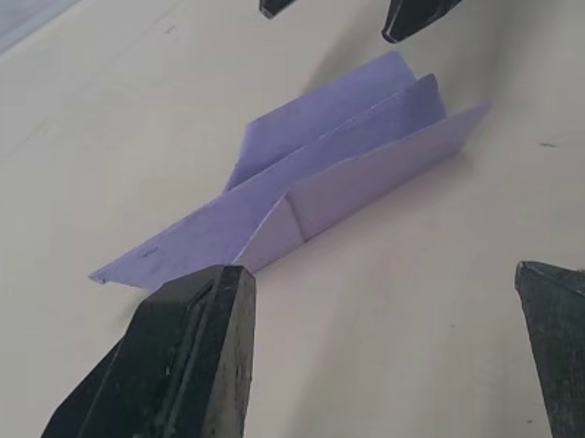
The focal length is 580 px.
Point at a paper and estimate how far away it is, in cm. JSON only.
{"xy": [340, 146], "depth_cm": 20.6}
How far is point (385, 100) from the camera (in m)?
0.209
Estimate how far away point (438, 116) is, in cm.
22.4
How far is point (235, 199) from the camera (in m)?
0.196
